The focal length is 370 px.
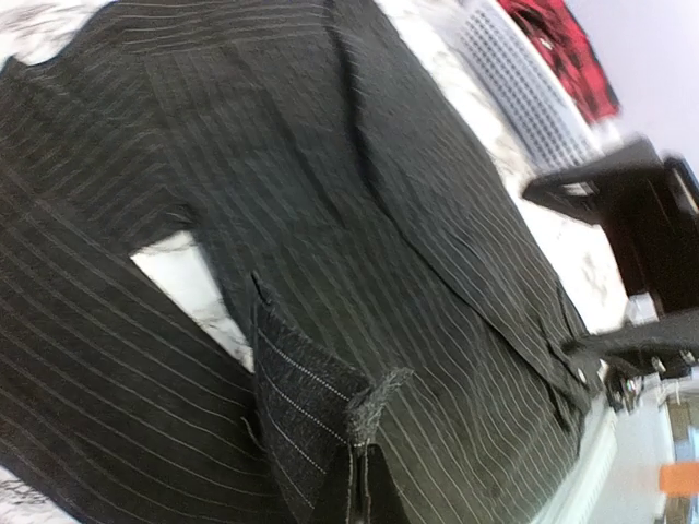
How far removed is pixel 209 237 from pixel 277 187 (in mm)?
62

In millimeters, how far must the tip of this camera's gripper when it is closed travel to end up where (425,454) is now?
174

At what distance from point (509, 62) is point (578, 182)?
37.8cm

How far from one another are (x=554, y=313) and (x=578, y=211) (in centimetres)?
21.9

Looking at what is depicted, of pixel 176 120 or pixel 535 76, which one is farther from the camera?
pixel 535 76

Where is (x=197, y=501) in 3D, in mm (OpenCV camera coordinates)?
(-86, 125, 159)

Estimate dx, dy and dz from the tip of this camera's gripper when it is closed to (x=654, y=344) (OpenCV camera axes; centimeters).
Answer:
(12.3, -2.2, 2.3)

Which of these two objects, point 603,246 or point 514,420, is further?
point 603,246

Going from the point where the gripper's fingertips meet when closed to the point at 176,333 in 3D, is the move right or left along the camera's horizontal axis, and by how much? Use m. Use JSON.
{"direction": "left", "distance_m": 0.098}

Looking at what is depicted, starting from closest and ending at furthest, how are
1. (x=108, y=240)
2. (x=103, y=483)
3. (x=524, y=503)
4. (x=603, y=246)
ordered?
1. (x=103, y=483)
2. (x=108, y=240)
3. (x=524, y=503)
4. (x=603, y=246)

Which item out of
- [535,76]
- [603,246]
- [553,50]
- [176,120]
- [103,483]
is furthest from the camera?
[603,246]

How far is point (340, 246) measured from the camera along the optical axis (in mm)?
255

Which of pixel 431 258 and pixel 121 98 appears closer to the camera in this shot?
pixel 121 98

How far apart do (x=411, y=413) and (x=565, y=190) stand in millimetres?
175

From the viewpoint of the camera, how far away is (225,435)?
0.587 ft

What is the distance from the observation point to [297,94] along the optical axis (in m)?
0.272

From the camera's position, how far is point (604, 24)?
45.8cm

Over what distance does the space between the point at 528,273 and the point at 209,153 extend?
12.50 inches

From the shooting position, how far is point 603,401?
0.428 m

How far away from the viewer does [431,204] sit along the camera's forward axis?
12.17 inches

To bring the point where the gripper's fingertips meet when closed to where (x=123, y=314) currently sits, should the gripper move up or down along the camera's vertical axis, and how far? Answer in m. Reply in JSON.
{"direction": "up", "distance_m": 0.029}

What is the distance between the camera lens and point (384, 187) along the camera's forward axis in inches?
11.07

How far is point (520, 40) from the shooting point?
38.6cm

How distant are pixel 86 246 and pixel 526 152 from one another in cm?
53.1

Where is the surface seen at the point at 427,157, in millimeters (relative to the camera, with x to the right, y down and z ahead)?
(65, -102, 324)

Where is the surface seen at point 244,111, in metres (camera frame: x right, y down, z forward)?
(-0.081, -0.113, 0.240)

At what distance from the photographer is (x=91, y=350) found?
15.5cm
